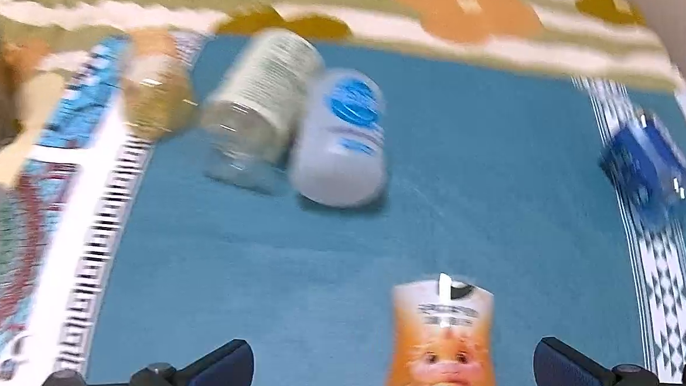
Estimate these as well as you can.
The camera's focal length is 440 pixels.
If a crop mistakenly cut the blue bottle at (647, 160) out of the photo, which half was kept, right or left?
left
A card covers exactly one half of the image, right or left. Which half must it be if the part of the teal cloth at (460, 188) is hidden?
right
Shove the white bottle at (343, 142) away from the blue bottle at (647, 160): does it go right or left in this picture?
left
